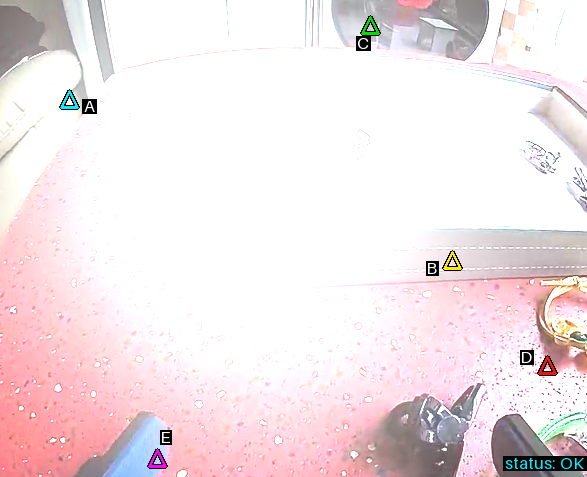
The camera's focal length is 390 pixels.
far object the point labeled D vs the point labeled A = The point labeled A
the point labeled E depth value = 10 centimeters
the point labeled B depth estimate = 16 centimeters
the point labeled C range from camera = 107 centimeters
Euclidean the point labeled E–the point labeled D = 16 centimeters
